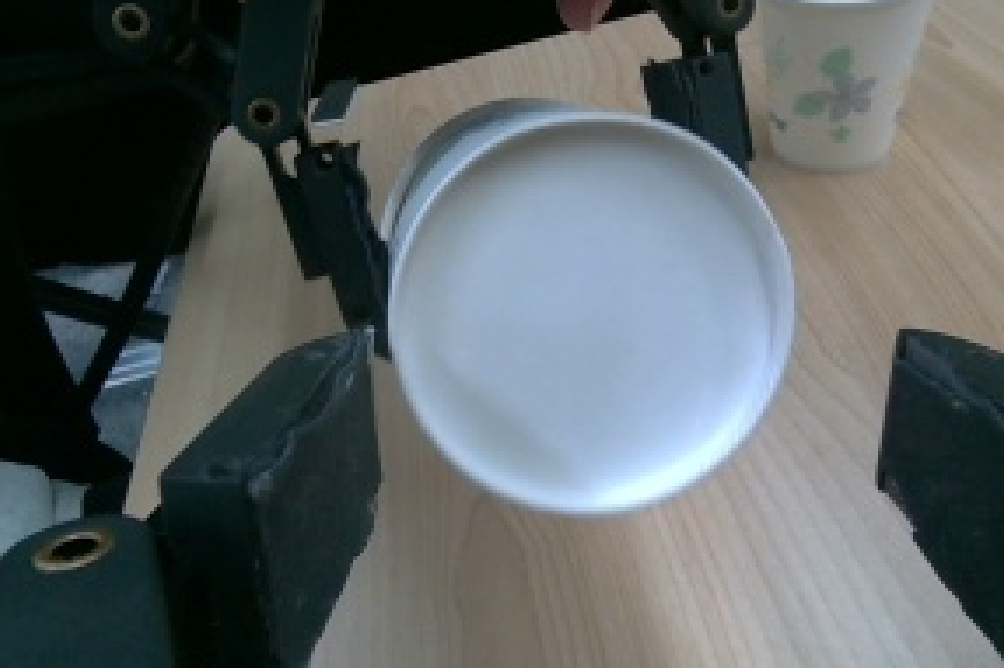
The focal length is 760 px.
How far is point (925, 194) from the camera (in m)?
0.32
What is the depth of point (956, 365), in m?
0.09
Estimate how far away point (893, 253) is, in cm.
29.3
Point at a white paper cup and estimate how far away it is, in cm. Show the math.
Position in the image: (592, 306)
Edge pixels: (390, 307), (792, 307)
Size in pixels = 792 - 390 = 402 px
Physical size ≈ 5.5 cm
Depth = focal length × physical size / size in pixels = 760 × 5.5 / 402 = 10.4 cm
